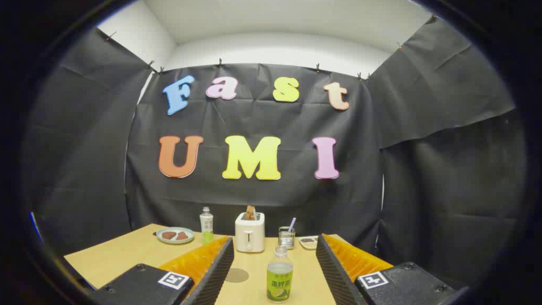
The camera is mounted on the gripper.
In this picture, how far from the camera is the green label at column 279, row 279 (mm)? 260 millimetres.
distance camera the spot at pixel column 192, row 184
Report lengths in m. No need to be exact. 0.93 metres.
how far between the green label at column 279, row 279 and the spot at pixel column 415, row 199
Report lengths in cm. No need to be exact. 86 centimetres.
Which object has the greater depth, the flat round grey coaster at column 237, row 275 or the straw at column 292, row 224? The straw.
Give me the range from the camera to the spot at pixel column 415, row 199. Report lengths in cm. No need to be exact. 64 centimetres.
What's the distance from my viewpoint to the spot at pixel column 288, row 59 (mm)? 1293 millimetres.
